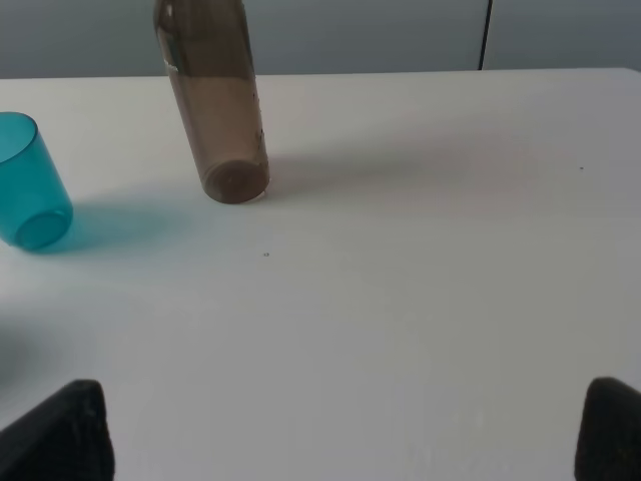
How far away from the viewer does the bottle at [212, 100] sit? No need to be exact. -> 0.42 m
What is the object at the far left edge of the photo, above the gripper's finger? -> It is a translucent teal cup.
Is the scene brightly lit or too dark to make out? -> The scene is brightly lit and easy to make out.
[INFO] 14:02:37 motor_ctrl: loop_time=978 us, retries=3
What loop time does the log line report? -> The log line reports a loop time of 978 us.
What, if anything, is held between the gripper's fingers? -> The gripper isn't holding anything.
